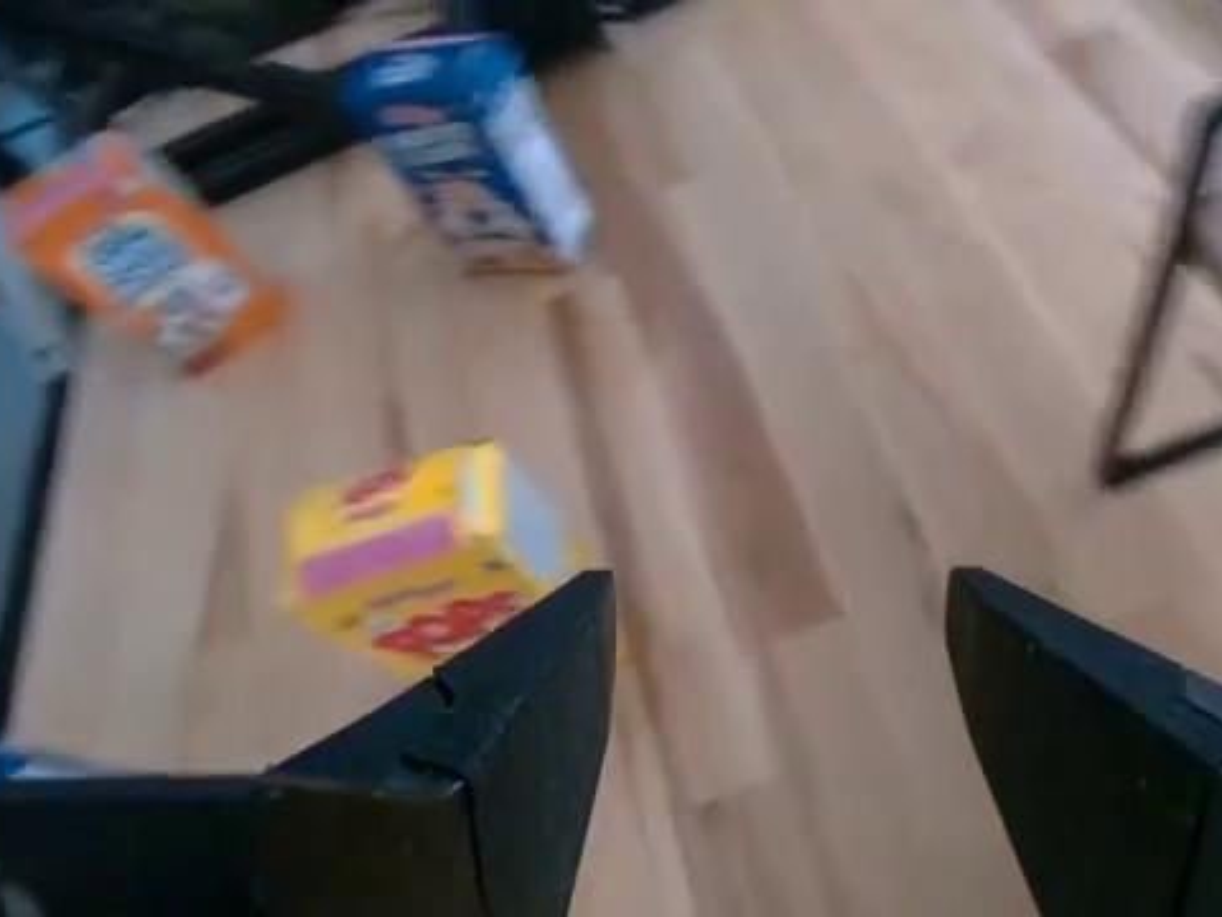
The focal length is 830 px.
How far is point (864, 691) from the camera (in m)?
0.317
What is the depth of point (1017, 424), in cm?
35.5
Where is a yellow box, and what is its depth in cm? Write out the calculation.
Position in the image: (428, 546)
Edges: (308, 623), (525, 476)
Apparent size = sqrt((525 - 308)^2 + (623 - 476)^2) = 262 px
Actual size: about 8.3 cm
Depth = focal length * actual size / apparent size = 830 * 8.3 / 262 = 26.3 cm
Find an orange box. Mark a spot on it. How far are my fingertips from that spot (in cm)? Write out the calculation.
Where the fingertips would meet: at (793, 600), depth: about 10.9 cm
Orange box: at (118, 238), depth: about 43.4 cm
Forward = object depth - fingertip depth = 43.4 - 10.9 = 32.5 cm
Right of the fingertips: about -32.7 cm
Down from the fingertips: about -13.6 cm
Total distance = sqrt(forward^2 + right^2 + down^2) = sqrt(32.5^2 + (-32.7)^2 + (-13.6)^2) = 48.1 cm
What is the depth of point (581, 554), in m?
0.378
